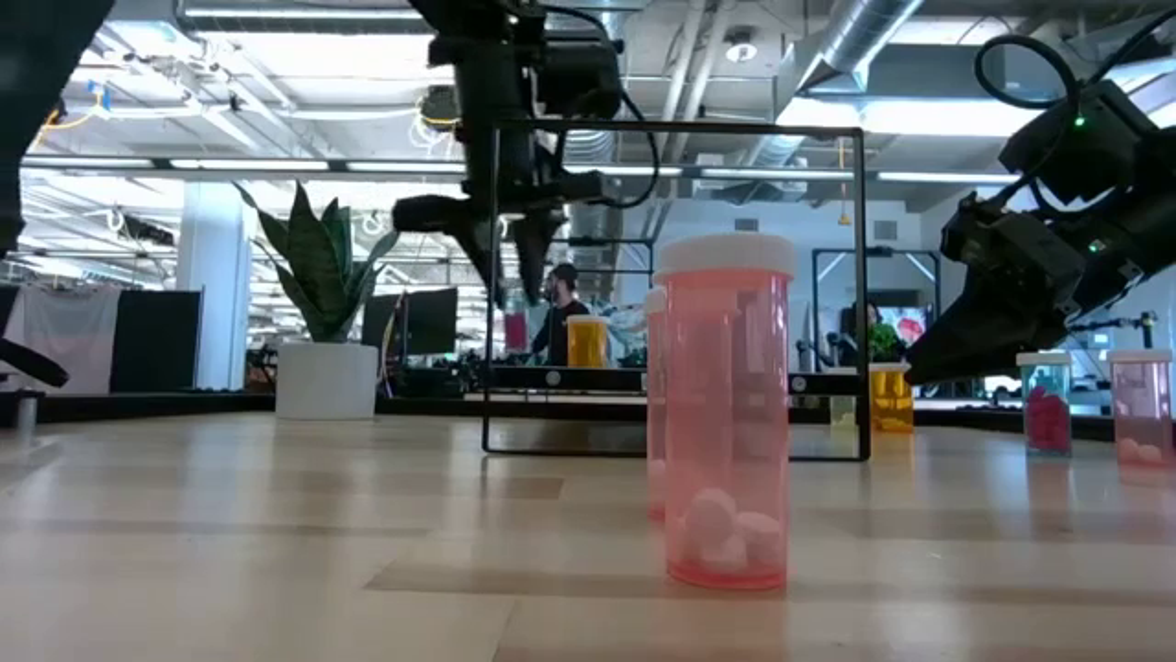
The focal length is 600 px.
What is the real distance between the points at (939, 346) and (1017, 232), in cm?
8.8
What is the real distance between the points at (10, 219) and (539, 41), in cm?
39.8
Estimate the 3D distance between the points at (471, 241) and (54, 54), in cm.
30.0
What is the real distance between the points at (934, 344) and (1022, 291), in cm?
6.1
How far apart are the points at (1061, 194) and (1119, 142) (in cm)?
4.4
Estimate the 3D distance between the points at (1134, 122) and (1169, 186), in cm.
5.4
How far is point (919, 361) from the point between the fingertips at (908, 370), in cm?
3.1
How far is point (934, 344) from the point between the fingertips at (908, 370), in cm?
3.8
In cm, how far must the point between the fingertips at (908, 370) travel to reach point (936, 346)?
3.8
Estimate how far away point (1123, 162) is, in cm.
39.6
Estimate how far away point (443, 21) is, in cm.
49.3
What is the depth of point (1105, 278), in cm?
39.3
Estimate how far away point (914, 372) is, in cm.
46.6
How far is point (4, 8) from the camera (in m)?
0.388
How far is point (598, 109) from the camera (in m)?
0.508
